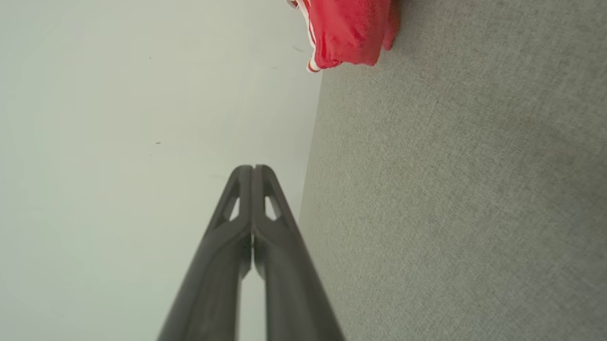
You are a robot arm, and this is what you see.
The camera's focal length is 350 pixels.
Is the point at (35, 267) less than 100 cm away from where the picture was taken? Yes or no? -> yes
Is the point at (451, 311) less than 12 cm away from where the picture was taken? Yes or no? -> no
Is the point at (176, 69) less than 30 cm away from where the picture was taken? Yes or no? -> no
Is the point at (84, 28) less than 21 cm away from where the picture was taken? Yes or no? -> no
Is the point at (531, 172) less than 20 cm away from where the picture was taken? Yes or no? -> yes
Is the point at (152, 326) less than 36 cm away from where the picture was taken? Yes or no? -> no
